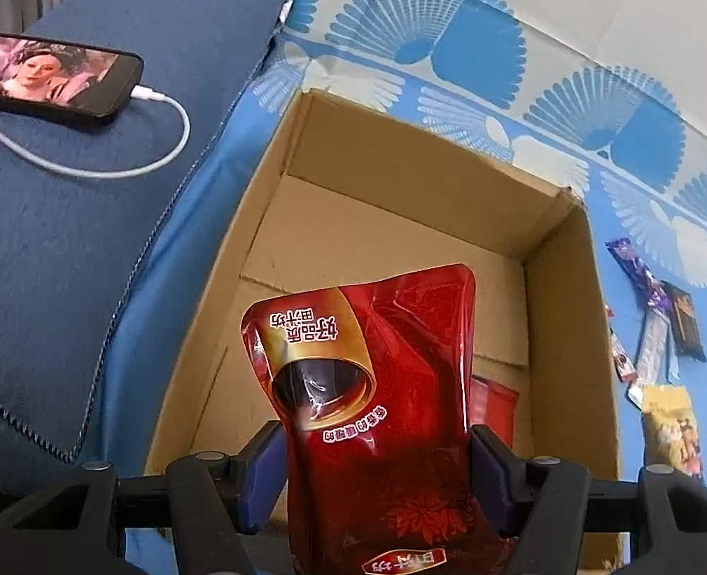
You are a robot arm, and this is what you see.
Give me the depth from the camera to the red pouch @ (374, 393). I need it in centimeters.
Estimated at 14.8 cm.

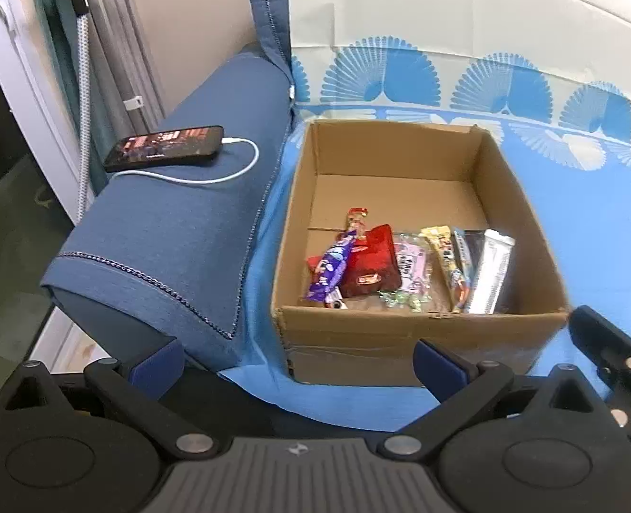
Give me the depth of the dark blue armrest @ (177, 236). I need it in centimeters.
Estimated at 34.4 cm.

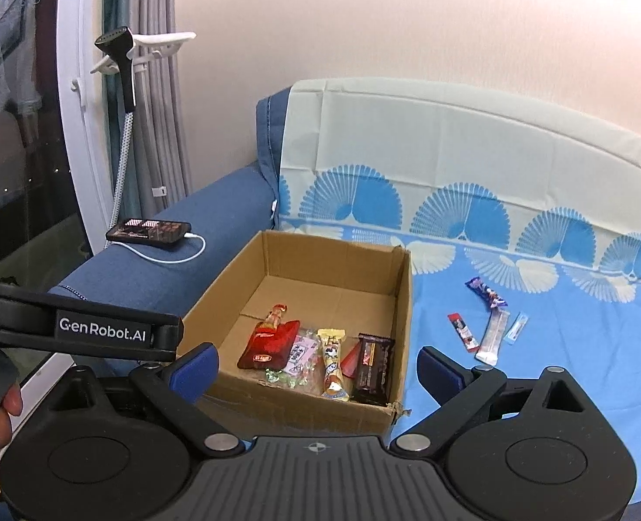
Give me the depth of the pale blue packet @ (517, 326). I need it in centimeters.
Estimated at 55.3 cm.

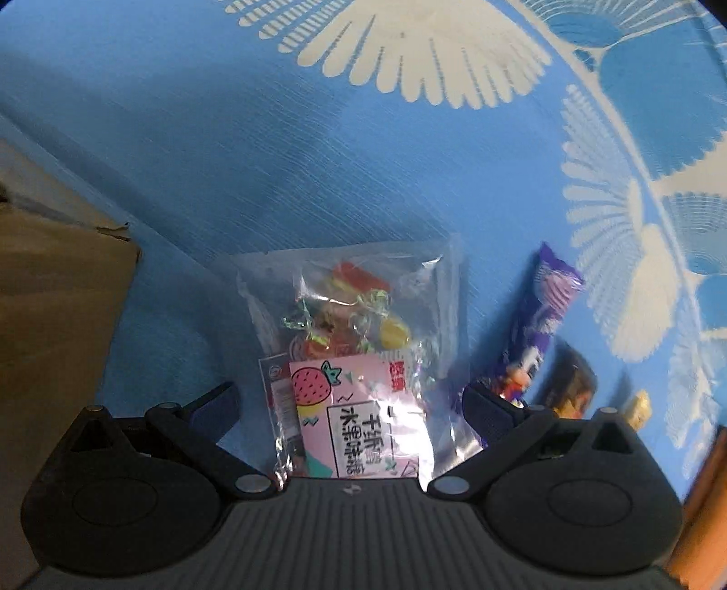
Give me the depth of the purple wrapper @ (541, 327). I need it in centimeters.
Estimated at 14.9 cm.

